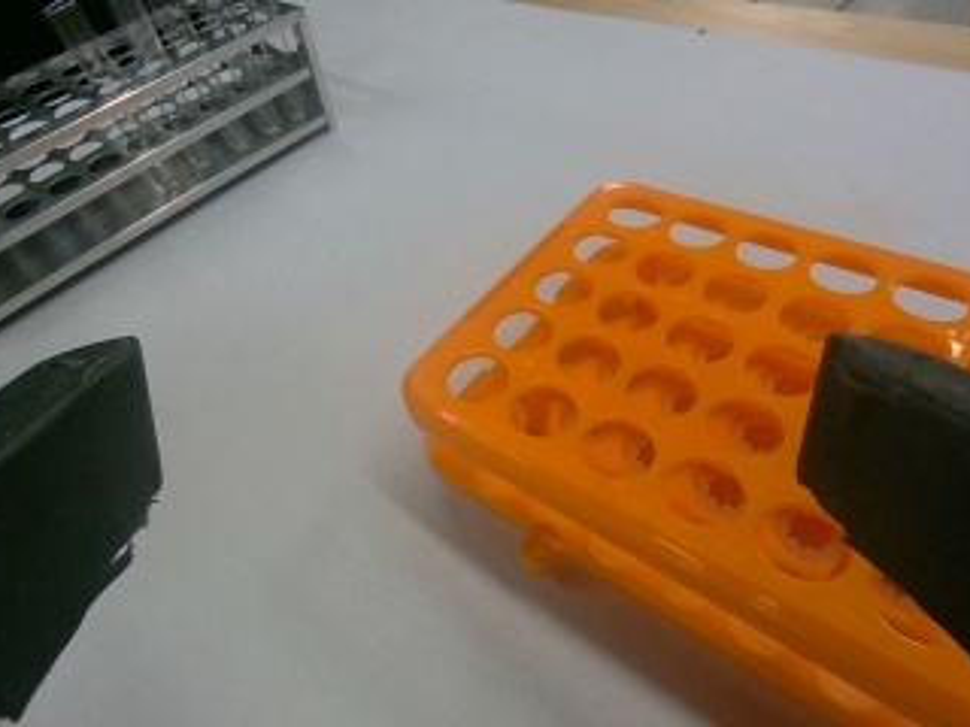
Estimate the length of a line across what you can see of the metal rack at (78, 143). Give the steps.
Real size ≈ 11.1 cm
Edges: (43, 65), (123, 245)
Apparent size = sqrt((123 - 43)^2 + (245 - 65)^2) = 197 px
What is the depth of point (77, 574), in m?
0.070
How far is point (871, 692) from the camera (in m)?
0.129
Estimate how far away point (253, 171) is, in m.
0.393
